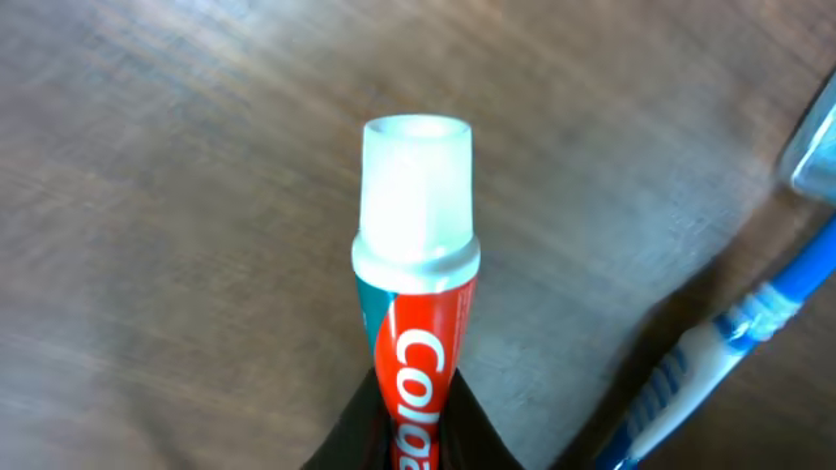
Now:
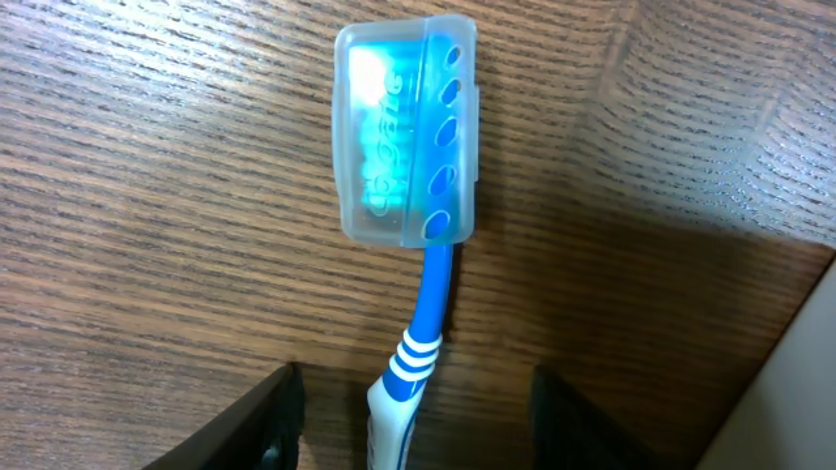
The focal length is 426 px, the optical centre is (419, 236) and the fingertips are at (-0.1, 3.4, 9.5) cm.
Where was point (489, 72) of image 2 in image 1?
out of view
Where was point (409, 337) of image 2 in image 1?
[772, 290]
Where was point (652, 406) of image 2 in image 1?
out of view
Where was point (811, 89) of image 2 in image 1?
out of view
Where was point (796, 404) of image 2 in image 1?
out of view
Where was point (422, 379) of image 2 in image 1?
[757, 341]
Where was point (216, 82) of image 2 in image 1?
out of view
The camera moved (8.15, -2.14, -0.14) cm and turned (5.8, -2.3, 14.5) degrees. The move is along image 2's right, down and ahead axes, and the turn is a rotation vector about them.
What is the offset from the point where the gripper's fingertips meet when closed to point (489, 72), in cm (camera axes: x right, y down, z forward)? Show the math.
Same point in image 1: out of view, so can't triangulate
Depth by eye ≈ 8.2 cm
Right of the camera = (x - centre x) * depth / focal length = (489 - 419) * 8.2 / 426 = 1.3 cm
Down from the camera = (y - centre y) * depth / focal length = (72 - 236) * 8.2 / 426 = -3.2 cm
Offset = (right, down, depth) - fingertips = (1.3, -3.2, 8.2) - (-0.1, 3.4, 9.5) = (1.4, -6.6, -1.3) cm
Between the fingers? no
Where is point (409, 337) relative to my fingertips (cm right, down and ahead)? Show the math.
Same point in image 1: (772, 290)
Lens distortion: small
Without the rotation = (772, 290) rotated by (-5.8, 2.3, -14.5) degrees = (813, 240)
Parallax in x = 813 - 409 = 404 px
Pixels from centre = 813 - 419 = 394 px
Depth = (focal length * move right - pixels from centre * move ahead) / parallax = (426 * 8.15 - 394 * (-0.14)) / 404 = (3471.9 - (-55.16)) / 404 = 3527.06 / 404 = 8.7 cm
Right of the camera = (x - centre x) * depth / focal length = (409 - 419) * 8.7 / 426 = -0.2 cm
Down from the camera = (y - centre y) * depth / focal length = (337 - 236) * 8.7 / 426 = 2.1 cm
Offset = (right, down, depth) - fingertips = (-0.2, 2.1, 8.7) - (-0.1, 3.4, 9.5) = (-0.1, -1.3, -0.8) cm
Between the fingers? maybe
